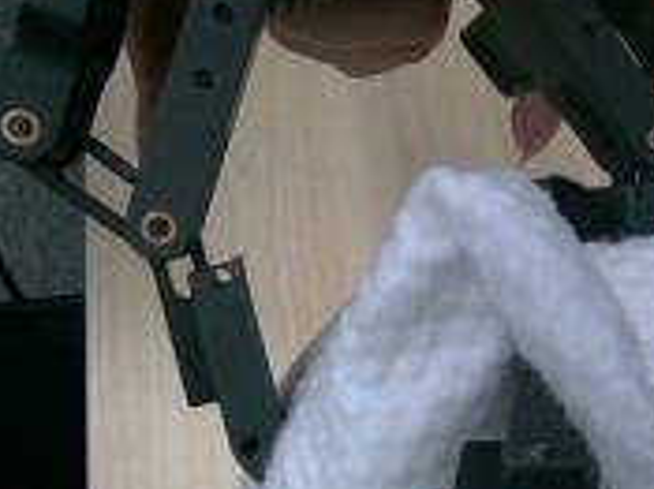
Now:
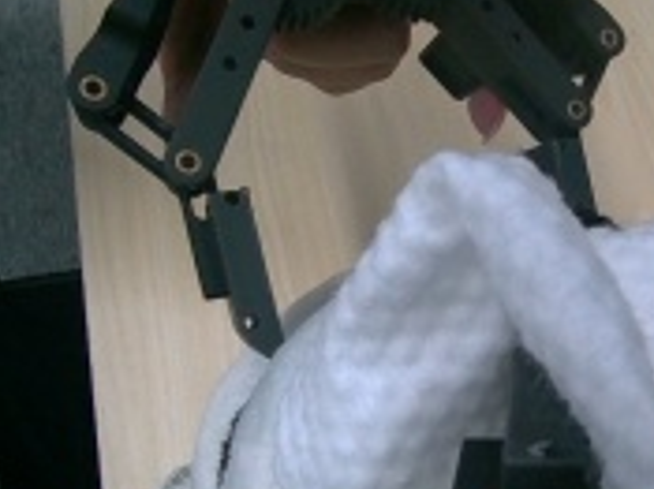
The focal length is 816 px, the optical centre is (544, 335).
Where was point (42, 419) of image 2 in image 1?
[39, 480]
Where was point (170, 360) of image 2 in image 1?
[172, 469]
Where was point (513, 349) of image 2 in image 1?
moved
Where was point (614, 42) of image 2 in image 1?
moved
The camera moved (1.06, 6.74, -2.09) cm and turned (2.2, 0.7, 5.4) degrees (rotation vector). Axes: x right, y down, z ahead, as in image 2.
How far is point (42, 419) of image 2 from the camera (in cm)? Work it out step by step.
In image 1: (39, 480)
Lens distortion: small
Corrected for the turn = (39, 480) rotated by (-2.2, -0.7, -5.4) degrees = (38, 562)
Parallax in y = 562 - 419 = 143 px
Pixels from centre = 562 - 335 = 227 px
Depth = (focal length · move down - pixels from centre · move ahead) / parallax = (816 · 6.74 - 227 · (-2.09)) / 143 = (5499.84 - (-474.43)) / 143 = 5974.27 / 143 = 41.8 cm
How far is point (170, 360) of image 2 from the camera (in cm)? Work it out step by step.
In image 1: (172, 469)
Lens distortion: small
Corrected for the turn = (172, 469) rotated by (-2.2, -0.7, -5.4) degrees = (173, 538)
Parallax in y = 538 - 360 = 178 px
Pixels from centre = 538 - 335 = 203 px
Depth = (focal length · move down - pixels from centre · move ahead) / parallax = (816 · 6.74 - 203 · (-2.09)) / 178 = (5499.84 - (-424.27)) / 178 = 5924.11 / 178 = 33.3 cm
